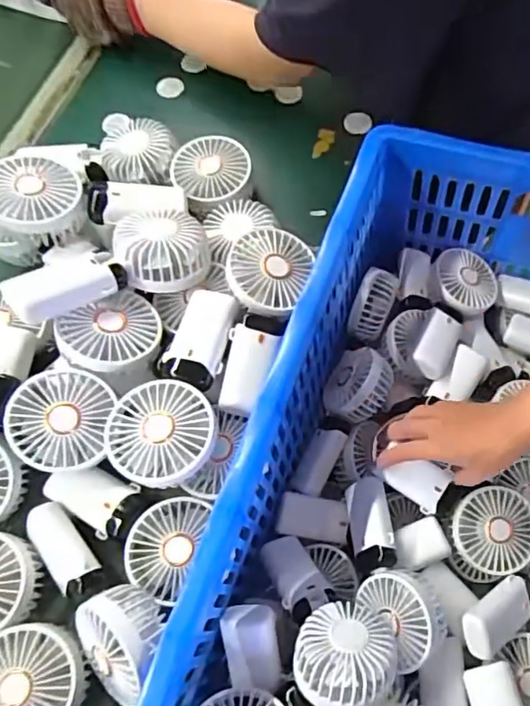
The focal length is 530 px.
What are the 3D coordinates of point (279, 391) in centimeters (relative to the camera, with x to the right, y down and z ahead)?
(1.8, 3.6, 46.7)

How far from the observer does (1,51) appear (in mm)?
808

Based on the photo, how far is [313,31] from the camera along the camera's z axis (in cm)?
57.5

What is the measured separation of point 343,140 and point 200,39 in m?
0.197

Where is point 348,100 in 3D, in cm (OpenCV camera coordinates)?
(10.9, -29.8, 65.9)

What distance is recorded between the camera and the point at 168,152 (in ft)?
2.081

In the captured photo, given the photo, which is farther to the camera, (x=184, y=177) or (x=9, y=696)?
(x=184, y=177)

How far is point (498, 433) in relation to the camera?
45.4 centimetres

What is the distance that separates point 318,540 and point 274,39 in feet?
1.751

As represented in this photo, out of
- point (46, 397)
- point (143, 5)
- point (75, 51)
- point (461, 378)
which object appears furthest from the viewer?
point (75, 51)

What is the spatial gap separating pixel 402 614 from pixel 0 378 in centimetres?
40.9

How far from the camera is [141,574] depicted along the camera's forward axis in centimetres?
44.9

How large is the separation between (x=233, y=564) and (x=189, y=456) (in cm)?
10.2

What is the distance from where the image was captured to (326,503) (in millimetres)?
560

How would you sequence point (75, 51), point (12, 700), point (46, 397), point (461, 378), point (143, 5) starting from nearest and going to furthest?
point (12, 700), point (46, 397), point (461, 378), point (143, 5), point (75, 51)

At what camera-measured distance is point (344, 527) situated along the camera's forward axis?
0.548 meters

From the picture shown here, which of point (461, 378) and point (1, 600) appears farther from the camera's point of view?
point (461, 378)

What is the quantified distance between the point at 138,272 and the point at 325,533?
32.1 cm

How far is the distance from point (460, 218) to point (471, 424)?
272 millimetres

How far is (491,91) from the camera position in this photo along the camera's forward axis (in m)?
0.613

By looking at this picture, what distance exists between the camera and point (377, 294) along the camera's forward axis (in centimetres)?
62.7

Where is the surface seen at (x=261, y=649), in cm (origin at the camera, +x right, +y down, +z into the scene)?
(0.1, 25.7, 44.2)

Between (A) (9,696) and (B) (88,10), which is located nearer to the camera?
(A) (9,696)
